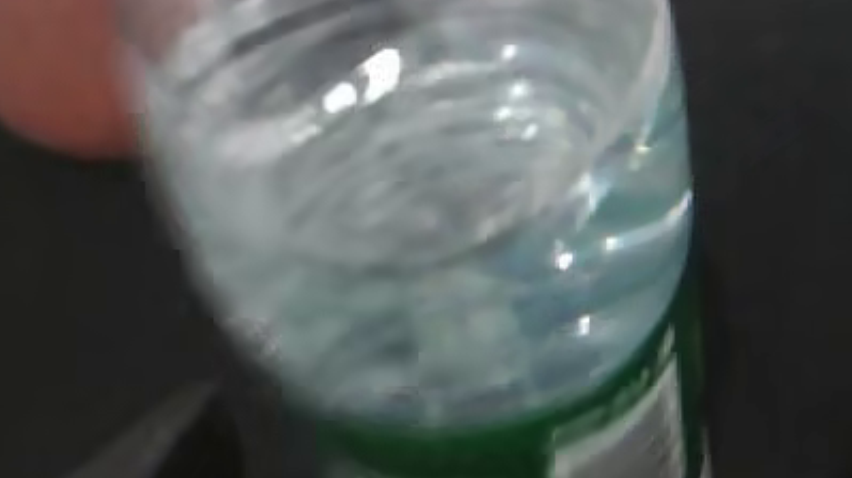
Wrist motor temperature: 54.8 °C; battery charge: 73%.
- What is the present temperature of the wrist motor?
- 54.8 °C
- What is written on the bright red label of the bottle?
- The label is green, not red.
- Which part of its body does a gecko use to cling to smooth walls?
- A gecko clings to smooth walls using the specialised pads on its toes.
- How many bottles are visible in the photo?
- There is one bottle visible.
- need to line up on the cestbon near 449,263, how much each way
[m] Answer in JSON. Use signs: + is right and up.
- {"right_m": -0.010, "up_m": 0.029}
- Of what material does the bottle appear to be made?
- It appears to be made of clear plastic.
